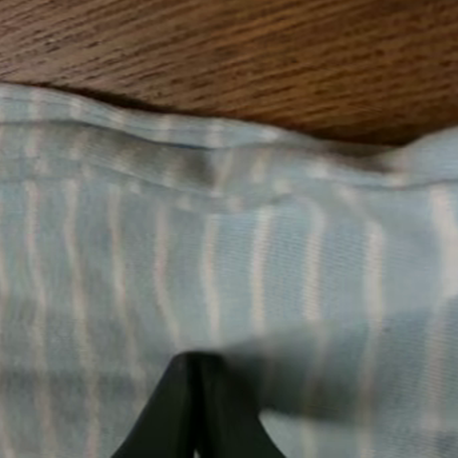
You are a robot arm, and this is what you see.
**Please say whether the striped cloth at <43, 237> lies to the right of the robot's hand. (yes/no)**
No

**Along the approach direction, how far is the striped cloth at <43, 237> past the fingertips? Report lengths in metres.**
Roughly 0.019m

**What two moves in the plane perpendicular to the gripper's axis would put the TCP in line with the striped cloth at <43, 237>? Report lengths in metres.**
Left 0.038m and up 0.024m

